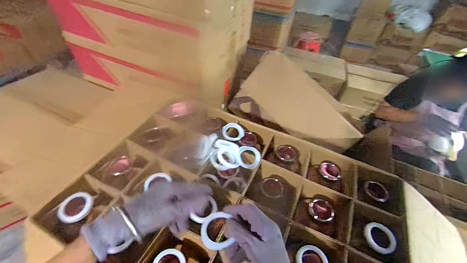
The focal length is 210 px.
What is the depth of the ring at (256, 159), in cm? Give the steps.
Edges: (249, 146), (249, 169)
True span: about 5.7 cm
Apparent span = 169 - 146 = 23 px
Distance = focal length * true span / apparent span = 210 * 5.7 / 23 = 52.0 cm
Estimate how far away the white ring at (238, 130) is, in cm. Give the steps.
Edges: (221, 131), (244, 131)
True span: about 6.6 cm
Apparent span = 244 - 221 = 23 px
Distance = focal length * true span / apparent span = 210 * 6.6 / 23 = 60.3 cm
